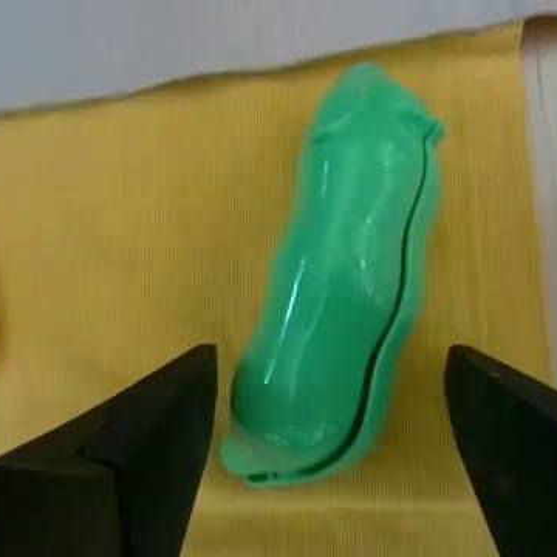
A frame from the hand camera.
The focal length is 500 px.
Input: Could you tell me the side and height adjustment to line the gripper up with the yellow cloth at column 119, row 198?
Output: Needs 5.0 cm to the left and 3.3 cm up to point at the yellow cloth at column 119, row 198.
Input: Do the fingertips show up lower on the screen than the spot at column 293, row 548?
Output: No.
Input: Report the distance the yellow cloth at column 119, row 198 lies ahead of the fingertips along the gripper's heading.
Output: Approx. 2.7 cm.
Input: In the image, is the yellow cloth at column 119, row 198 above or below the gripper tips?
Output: The yellow cloth at column 119, row 198 appears above the gripper tips in the image.
